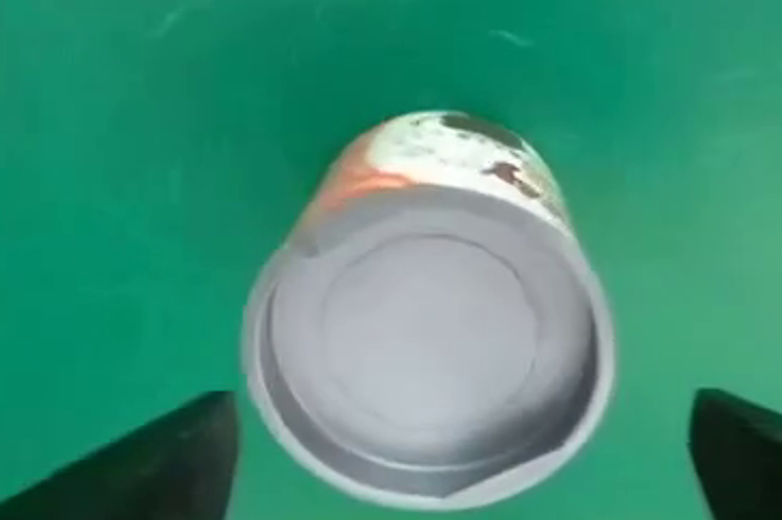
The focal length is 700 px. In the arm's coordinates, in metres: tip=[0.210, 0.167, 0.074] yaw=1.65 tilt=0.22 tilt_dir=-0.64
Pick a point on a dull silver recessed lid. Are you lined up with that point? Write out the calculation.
Dull silver recessed lid: at (432, 342)
Going straight down, the gripper lands at: (486, 342)
Error right in the image: about -0.009 m
Error up in the image: about 0.001 m
Image right, in the arm's axes = (cos(yaw), sin(yaw)) = (cos(1.65), sin(1.65)) = (-0.079, 0.997)
Image up, in the arm's axes = (-sin(yaw), cos(yaw)) = (-0.997, -0.079)
Move = error right * image right + error up * image up = -0.009 * (-0.079, 0.997) + 0.001 * (-0.997, -0.079) = (0.000, -0.009) m
Target = tip + move = (0.210, 0.167) + (0.000, -0.009) = (0.210, 0.158) m
Length of the move = sqrt(0.000^2 + (-0.009)^2) = 0.009 m
Lined up (within 0.02 m)? 0.009 < 0.02, so yes
